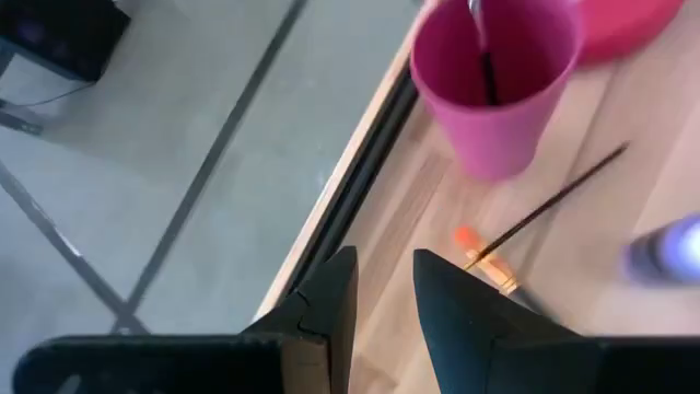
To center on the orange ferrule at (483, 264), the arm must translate right.
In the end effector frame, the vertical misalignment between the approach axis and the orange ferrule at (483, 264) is 8 cm down.
